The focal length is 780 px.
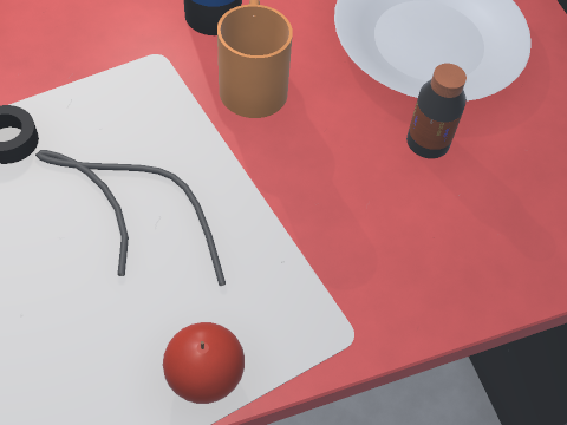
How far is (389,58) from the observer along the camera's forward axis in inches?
32.47

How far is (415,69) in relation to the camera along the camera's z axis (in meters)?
0.819

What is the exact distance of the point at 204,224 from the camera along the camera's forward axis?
69.7 cm

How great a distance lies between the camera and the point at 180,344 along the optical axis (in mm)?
585

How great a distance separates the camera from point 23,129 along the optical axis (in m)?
0.728

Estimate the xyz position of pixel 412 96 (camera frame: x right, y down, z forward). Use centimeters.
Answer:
(12.9, -11.6, 77.0)

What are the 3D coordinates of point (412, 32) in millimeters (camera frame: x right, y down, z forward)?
(142, -197, 848)

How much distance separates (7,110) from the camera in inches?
29.07

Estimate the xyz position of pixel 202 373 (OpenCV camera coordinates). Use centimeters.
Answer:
(-5.9, 11.8, 57.4)

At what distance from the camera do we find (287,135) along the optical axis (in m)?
0.766

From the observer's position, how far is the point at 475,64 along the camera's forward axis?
0.828 meters

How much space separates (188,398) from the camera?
586 millimetres
